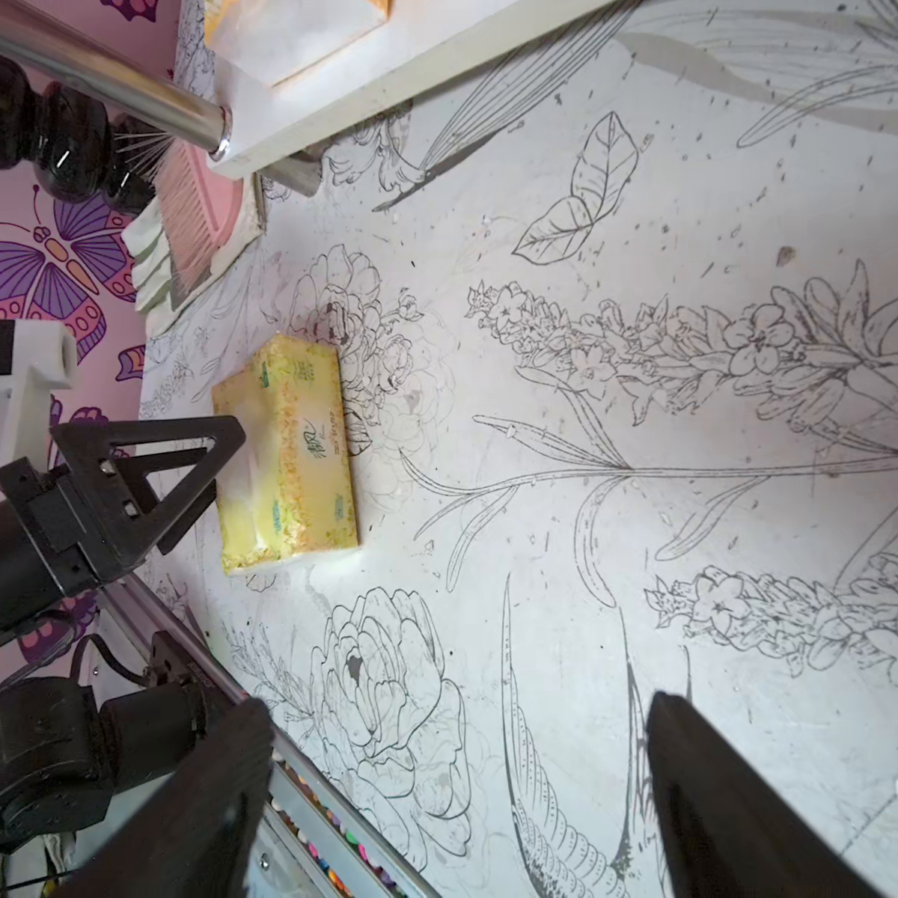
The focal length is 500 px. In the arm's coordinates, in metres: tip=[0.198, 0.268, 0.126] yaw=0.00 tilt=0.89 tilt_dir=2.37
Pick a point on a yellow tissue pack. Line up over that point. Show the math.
Yellow tissue pack: at (285, 484)
Spot straight below the gripper: (679, 621)
Offset right in the picture ~ -0.193 m
Offset up in the picture ~ 0.047 m
Picture right, in the arm's axes = (cos(yaw), sin(yaw)) = (cos(0.00), sin(0.00)) = (1.000, 0.000)
Picture up, in the arm's axes = (-sin(yaw), cos(yaw)) = (0.000, 1.000)
Move = offset right * picture right + offset up * picture up = -0.193 * (1.000, 0.000) + 0.047 * (0.000, 1.000) = (-0.193, 0.047) m
Goal = tip + move = (0.198, 0.268) + (-0.193, 0.047) = (0.005, 0.315) m
Length of the move = sqrt((-0.193)**2 + 0.047**2) = 0.199 m
Lined up already (within 0.02 m)? 0.199 >= 0.02, so no
